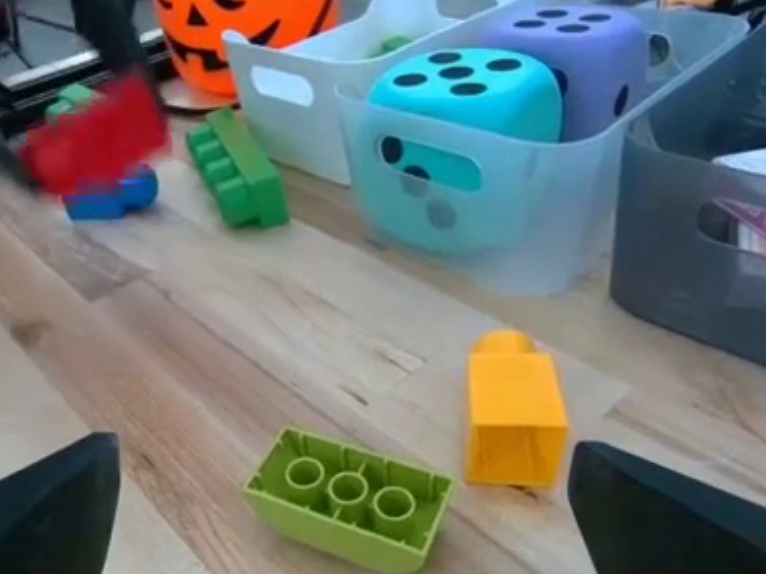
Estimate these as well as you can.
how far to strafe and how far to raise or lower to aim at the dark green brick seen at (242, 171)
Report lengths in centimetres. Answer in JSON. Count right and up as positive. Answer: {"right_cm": -3.9, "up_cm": 1.8}
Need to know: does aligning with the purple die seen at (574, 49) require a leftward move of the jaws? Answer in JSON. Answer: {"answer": false}
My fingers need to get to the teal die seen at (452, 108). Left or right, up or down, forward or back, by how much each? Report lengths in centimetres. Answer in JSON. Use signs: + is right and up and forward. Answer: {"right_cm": 6.4, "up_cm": 5.5, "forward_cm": 22.5}
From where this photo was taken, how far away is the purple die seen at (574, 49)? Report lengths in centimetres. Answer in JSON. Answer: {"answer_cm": 34.4}
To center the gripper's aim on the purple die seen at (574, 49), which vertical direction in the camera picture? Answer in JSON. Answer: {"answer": "up"}
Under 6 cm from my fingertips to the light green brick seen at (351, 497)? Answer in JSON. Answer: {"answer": false}
